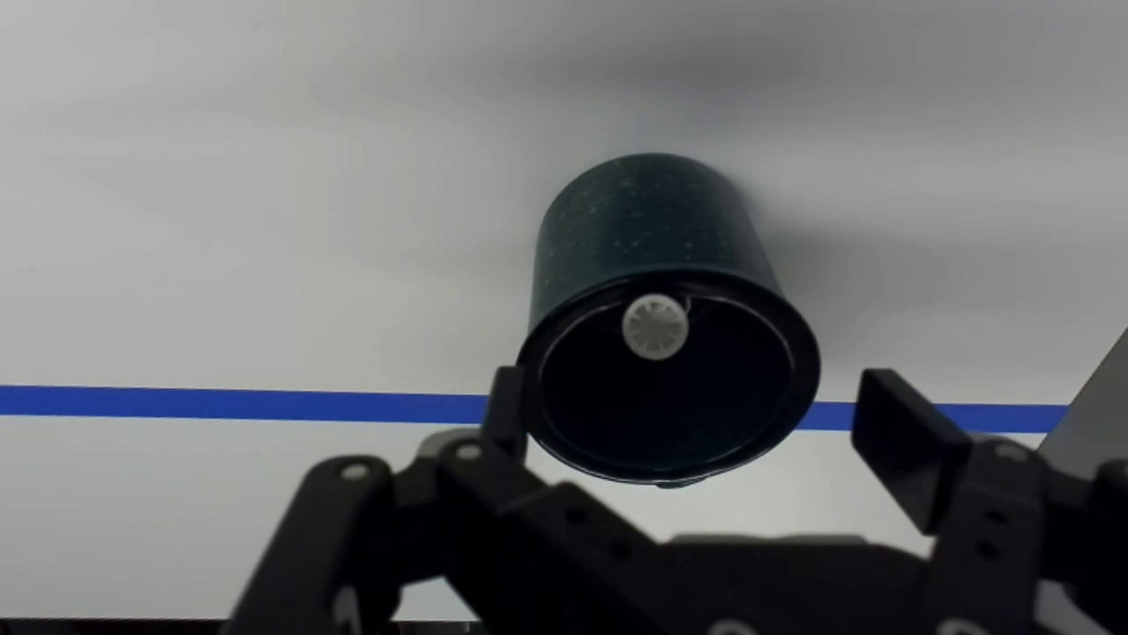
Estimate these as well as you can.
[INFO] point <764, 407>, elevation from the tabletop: 0.086 m
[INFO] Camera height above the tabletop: 0.246 m
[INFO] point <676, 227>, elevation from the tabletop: 0.062 m
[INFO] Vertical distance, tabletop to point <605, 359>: 0.051 m
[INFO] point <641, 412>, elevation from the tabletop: 0.070 m
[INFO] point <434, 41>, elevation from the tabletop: 0.000 m
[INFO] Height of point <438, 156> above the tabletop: 0.000 m
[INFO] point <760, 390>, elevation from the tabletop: 0.081 m
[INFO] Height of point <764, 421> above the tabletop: 0.089 m
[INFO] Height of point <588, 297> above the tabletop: 0.089 m
